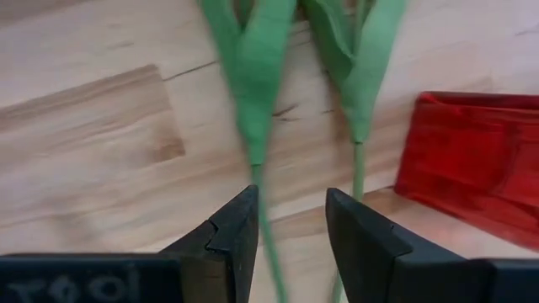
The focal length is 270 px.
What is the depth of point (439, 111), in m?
0.122
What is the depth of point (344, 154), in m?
0.135
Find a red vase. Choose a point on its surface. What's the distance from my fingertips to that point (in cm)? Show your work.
Where the fingertips would meet: pixel (296, 201), depth ≈ 11.0 cm
Red vase: pixel (468, 172), depth ≈ 10.8 cm
Forward = object depth - fingertip depth = 10.8 - 11.0 = -0.2 cm
Right of the fingertips ≈ 6.9 cm
Down from the fingertips ≈ -1.1 cm
Total distance = √(forward² + right² + down²) = √((-0.2)² + 6.9² + (-1.1)²) = 7.0 cm
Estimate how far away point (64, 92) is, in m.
0.123
